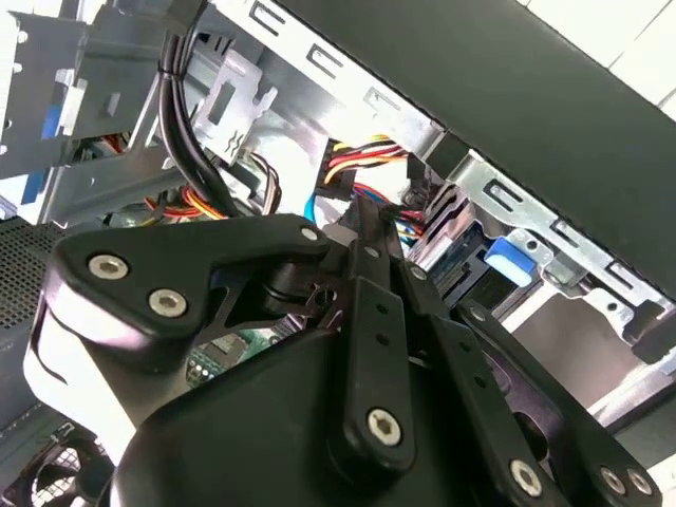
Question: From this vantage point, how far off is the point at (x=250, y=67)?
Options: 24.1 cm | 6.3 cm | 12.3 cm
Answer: 24.1 cm

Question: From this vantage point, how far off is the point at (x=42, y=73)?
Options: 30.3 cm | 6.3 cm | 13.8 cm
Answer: 13.8 cm

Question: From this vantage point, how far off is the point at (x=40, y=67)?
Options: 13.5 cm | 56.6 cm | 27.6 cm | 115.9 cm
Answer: 13.5 cm

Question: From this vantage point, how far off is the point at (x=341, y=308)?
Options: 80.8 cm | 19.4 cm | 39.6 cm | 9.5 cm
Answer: 9.5 cm

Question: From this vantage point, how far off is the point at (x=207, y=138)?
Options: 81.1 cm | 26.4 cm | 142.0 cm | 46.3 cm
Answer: 26.4 cm

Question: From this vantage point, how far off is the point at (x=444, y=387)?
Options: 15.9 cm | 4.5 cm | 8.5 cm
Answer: 8.5 cm

